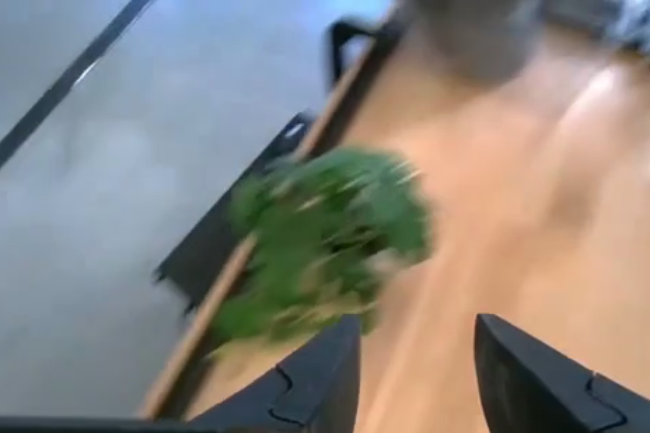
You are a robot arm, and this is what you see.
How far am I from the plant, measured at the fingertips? About 9.8 inches.
